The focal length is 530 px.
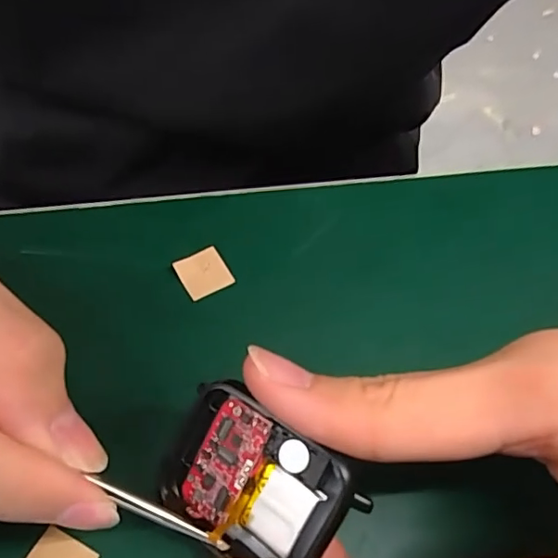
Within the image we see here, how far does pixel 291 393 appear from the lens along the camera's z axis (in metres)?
0.107

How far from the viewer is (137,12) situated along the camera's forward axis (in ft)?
0.972

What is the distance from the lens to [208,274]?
0.569ft

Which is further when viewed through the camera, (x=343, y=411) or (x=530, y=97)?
(x=530, y=97)

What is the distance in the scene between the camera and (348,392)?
10.8 centimetres

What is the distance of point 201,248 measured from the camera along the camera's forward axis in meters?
0.177

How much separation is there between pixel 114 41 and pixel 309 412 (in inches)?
10.58

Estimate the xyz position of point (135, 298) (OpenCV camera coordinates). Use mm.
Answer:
(-45, 6, 163)

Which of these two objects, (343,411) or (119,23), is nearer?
(343,411)

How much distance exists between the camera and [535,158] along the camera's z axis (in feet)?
4.584

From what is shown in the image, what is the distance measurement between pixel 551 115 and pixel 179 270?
155.0 centimetres

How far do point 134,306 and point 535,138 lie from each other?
4.770 ft

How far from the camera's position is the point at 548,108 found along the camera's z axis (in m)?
1.506

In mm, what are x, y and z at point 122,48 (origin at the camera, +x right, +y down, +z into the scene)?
(-86, -123, 306)

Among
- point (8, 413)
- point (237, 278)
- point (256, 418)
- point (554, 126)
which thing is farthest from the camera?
point (554, 126)

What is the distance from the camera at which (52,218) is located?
0.536 feet

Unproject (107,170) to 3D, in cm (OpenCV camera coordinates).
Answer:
(-11.2, -6.9, 34.9)

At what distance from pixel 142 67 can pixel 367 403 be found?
0.265 m

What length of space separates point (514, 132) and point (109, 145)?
1292 millimetres

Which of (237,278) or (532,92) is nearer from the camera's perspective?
(237,278)

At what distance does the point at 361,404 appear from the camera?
0.106 meters

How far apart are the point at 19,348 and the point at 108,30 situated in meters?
0.249

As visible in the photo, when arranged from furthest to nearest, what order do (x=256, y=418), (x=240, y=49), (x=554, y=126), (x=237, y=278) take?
(x=554, y=126) → (x=240, y=49) → (x=237, y=278) → (x=256, y=418)
